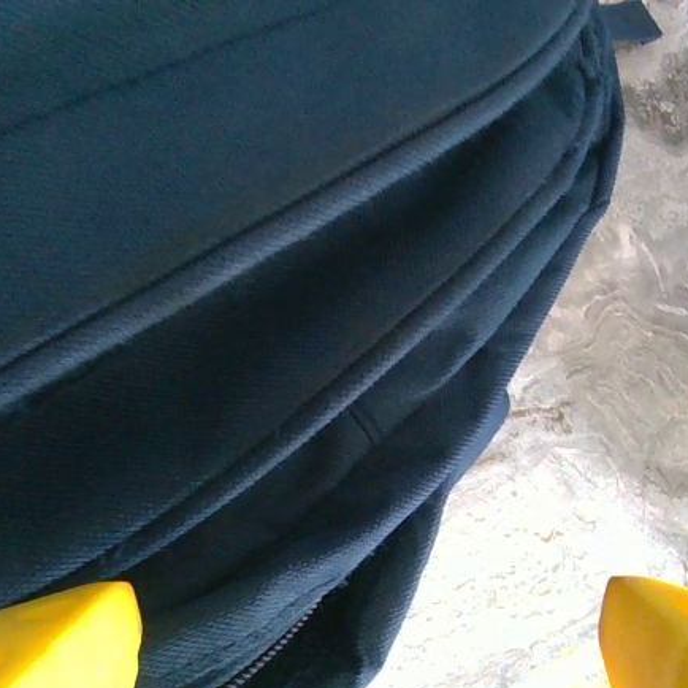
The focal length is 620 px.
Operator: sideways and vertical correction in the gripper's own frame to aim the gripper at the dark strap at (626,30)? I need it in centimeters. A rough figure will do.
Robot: 13 centimeters right, then 10 centimeters up
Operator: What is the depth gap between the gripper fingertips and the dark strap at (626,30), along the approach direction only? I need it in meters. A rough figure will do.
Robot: 0.29 meters
